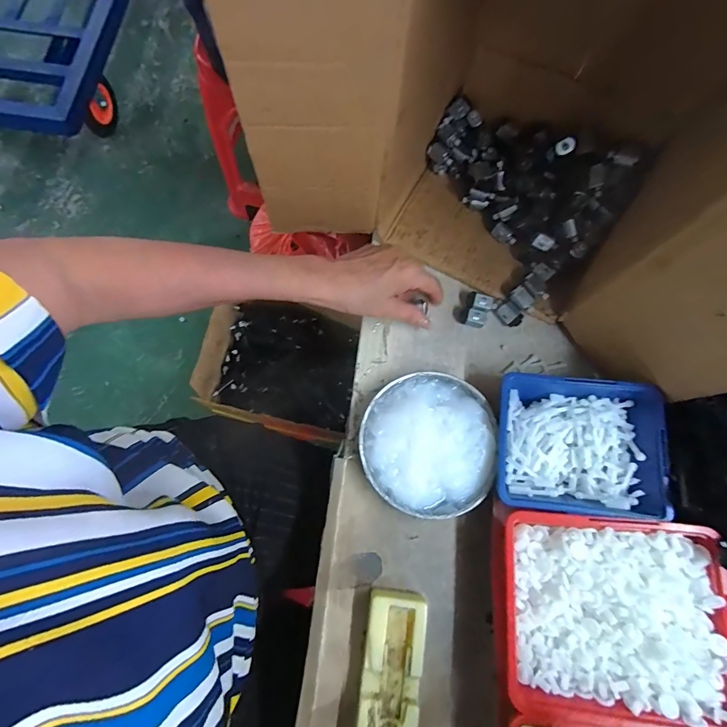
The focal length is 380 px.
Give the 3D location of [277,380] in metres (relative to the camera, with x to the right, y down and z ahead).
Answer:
(-0.169, 0.034, 0.755)

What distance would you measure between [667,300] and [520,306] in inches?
5.44

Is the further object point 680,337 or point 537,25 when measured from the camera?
point 537,25

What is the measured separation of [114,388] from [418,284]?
1028mm

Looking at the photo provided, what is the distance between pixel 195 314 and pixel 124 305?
0.865 meters

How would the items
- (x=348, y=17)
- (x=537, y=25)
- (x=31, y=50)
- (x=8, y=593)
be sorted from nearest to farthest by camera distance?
1. (x=8, y=593)
2. (x=348, y=17)
3. (x=537, y=25)
4. (x=31, y=50)

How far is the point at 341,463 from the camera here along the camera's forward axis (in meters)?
0.387

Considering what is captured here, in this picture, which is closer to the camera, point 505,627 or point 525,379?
point 505,627

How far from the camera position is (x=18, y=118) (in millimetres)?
987

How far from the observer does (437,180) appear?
0.476 metres

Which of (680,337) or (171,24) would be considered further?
(171,24)

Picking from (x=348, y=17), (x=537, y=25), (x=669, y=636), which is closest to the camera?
(x=348, y=17)

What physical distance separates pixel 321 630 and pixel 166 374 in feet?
3.057

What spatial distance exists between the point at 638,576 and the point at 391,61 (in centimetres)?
43.0

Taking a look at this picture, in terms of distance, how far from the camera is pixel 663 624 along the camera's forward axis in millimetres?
295

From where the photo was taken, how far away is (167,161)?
1.233m

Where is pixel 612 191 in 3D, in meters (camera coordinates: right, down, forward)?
(0.262, -0.181, 0.404)

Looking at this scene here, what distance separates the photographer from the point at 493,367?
417 mm

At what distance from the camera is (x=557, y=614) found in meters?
0.318

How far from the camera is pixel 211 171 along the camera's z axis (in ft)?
3.900

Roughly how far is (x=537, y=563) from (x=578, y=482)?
0.089 metres

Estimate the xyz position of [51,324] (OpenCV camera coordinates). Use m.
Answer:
(-0.199, -0.025, 0.246)

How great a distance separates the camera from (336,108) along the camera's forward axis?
0.289 m
